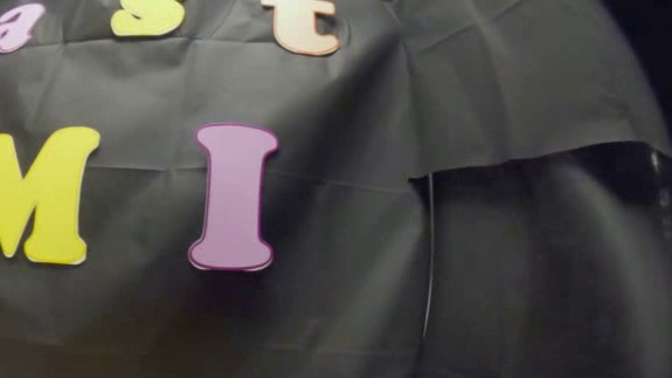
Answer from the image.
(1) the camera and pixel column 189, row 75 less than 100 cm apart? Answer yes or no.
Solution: yes
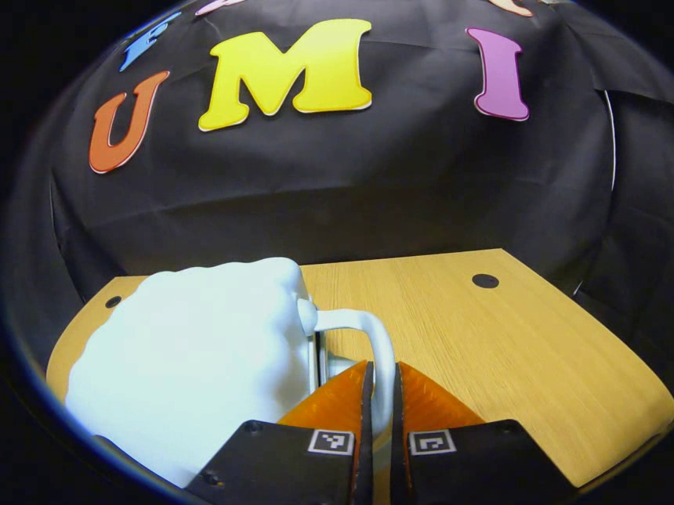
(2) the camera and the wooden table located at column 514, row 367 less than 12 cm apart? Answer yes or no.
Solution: no
